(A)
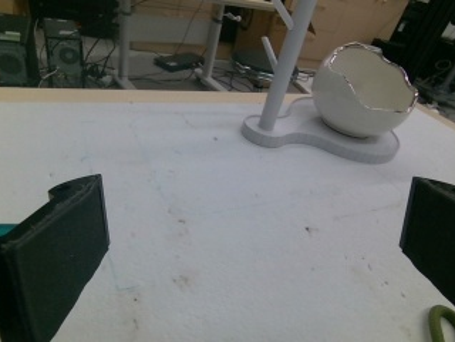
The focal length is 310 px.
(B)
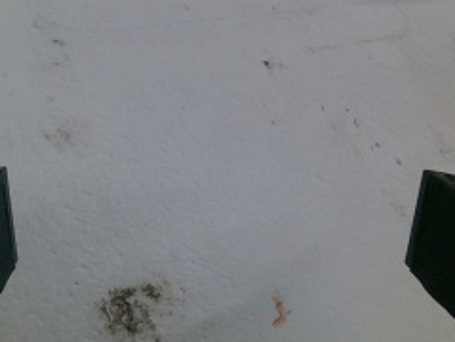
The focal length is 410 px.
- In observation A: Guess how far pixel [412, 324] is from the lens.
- 228 millimetres
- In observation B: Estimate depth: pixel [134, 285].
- 143 millimetres
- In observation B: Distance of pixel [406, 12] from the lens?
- 348 millimetres
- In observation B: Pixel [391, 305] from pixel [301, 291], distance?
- 42 millimetres
